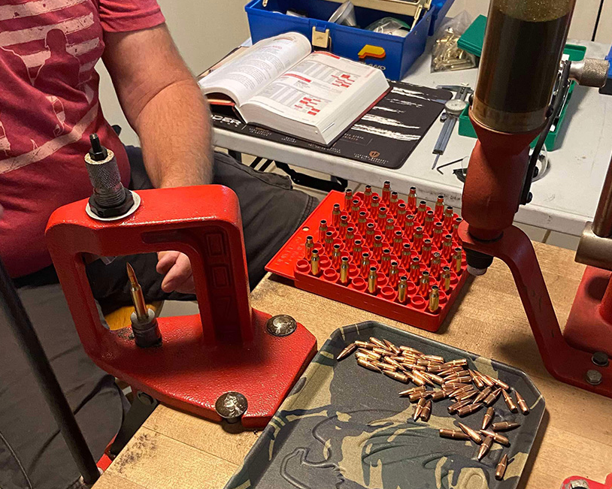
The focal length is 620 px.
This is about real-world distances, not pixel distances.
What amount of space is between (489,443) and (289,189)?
29.3 inches

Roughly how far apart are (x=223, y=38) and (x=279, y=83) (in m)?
1.20

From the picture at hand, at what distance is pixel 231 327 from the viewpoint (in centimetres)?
75

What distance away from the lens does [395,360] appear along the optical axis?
714 mm

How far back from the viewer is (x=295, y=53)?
4.65 ft

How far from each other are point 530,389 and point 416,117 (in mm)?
734

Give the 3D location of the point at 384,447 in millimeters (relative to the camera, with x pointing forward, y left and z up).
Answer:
(628, -79, -203)

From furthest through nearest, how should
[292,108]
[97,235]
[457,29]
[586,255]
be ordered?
[457,29], [292,108], [586,255], [97,235]

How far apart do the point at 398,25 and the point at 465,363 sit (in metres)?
1.00

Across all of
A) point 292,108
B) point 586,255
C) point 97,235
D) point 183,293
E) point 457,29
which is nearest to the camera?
point 97,235

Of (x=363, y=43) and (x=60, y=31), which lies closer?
(x=60, y=31)

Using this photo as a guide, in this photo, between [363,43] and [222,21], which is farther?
[222,21]

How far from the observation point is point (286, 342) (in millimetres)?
743

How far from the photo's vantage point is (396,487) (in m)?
0.60

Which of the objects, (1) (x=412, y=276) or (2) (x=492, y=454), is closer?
(2) (x=492, y=454)

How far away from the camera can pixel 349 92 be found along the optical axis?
4.24 ft

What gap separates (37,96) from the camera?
0.97 meters

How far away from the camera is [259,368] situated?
722mm

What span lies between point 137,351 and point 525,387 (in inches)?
17.5

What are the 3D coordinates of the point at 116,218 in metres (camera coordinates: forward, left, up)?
(0.61, 0.19, 0.03)

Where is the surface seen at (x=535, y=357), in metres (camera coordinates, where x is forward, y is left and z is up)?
(0.75, -0.28, -0.14)

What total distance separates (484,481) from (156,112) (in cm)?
88

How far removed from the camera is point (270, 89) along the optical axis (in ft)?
4.29
